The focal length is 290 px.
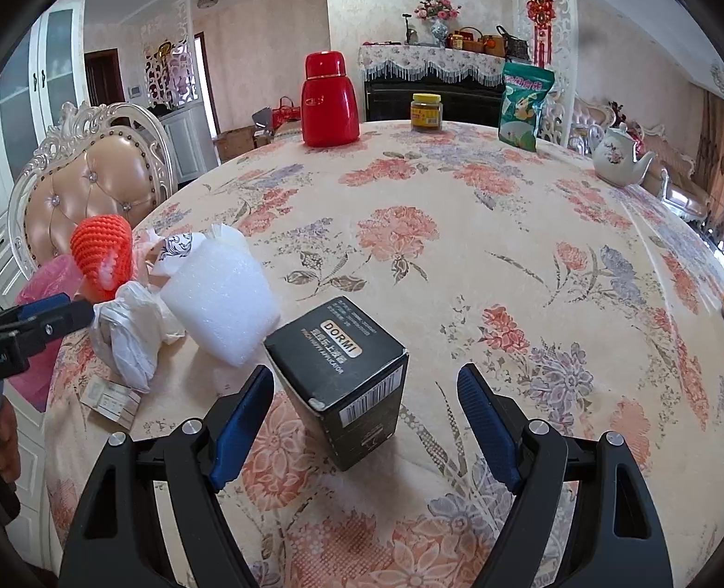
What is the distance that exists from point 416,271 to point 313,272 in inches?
3.75

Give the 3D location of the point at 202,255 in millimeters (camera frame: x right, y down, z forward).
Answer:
(-112, -27, 177)

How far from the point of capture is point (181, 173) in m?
2.57

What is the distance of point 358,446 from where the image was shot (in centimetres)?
12.0

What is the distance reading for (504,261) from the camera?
0.26 metres

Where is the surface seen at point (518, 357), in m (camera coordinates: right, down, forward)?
(0.113, 0.046, 0.181)

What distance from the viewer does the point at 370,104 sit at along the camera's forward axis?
1855mm

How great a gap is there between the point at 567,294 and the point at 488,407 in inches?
8.25

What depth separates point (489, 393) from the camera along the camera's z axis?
0.09 m

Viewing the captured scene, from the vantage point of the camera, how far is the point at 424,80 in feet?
5.96

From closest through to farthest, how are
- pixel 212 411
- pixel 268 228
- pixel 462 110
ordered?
pixel 212 411 < pixel 268 228 < pixel 462 110

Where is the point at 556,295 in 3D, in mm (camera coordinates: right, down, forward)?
(180, 1, 222)

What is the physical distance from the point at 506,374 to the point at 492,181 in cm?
35.9

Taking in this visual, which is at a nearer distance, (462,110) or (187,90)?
(462,110)

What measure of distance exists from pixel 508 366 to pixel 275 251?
0.25 meters

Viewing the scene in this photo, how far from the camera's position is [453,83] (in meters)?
1.81

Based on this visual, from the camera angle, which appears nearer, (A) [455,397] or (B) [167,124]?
(A) [455,397]

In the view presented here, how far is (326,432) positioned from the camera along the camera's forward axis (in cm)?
8.9

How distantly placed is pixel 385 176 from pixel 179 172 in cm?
323.3

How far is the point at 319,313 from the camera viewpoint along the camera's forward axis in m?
0.11

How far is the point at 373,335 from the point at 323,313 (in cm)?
2.1

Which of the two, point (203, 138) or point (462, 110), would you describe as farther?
point (203, 138)

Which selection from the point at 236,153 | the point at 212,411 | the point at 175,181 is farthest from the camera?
the point at 236,153
